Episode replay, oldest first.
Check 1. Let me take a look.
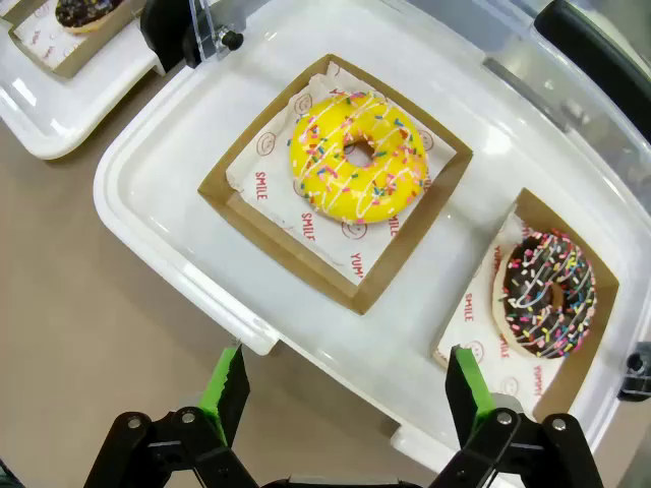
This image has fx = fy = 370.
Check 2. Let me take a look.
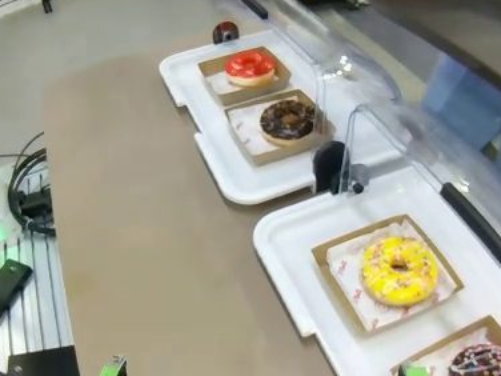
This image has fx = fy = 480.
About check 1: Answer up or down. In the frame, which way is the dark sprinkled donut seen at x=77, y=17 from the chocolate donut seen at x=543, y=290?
up
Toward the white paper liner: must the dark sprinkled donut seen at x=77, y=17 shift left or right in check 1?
right
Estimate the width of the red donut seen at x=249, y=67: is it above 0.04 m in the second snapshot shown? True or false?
True
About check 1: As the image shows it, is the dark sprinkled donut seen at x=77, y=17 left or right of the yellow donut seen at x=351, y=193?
left
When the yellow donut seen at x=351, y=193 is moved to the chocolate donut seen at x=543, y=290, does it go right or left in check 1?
right
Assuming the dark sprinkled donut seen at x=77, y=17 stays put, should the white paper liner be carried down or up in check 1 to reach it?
up
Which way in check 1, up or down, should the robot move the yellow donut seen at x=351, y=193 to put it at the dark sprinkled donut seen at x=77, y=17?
up
